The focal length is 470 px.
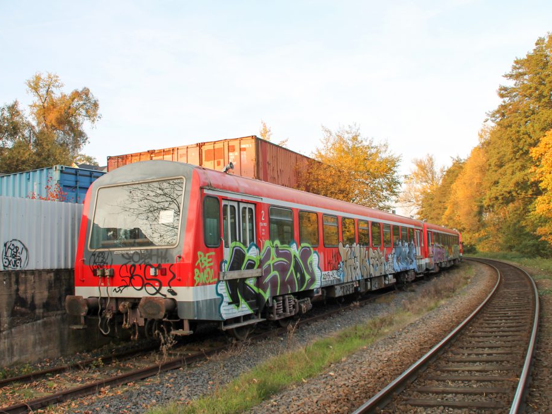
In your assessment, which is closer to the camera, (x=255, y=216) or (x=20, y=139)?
(x=255, y=216)

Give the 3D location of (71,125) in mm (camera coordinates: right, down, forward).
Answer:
(-18141, -7192, 40877)

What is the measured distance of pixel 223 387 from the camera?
232 inches

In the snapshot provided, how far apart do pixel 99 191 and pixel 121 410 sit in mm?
3879

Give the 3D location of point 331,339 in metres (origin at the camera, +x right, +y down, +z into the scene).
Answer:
(1.08, 2.58, 9.14)

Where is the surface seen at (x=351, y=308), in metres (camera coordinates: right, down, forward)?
(2.14, 2.88, 13.31)

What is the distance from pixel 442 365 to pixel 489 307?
261 inches

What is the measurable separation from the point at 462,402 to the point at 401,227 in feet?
43.0

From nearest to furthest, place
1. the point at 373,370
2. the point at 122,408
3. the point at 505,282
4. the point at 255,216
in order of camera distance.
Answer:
1. the point at 122,408
2. the point at 373,370
3. the point at 255,216
4. the point at 505,282

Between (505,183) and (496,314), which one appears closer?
(496,314)

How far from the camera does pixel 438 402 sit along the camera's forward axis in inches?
199

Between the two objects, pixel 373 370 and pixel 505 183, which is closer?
pixel 373 370

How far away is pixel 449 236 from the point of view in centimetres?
2943

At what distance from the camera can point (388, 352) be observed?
745cm

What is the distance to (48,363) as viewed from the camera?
23.1 feet

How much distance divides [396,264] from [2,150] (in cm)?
3328

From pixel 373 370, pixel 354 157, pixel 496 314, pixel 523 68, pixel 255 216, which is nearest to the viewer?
pixel 373 370

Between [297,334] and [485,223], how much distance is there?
43.7 m

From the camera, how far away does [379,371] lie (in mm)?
6323

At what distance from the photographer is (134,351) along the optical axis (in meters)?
7.78

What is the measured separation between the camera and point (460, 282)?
1997 cm

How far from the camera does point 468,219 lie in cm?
4657

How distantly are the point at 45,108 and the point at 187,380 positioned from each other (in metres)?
39.7
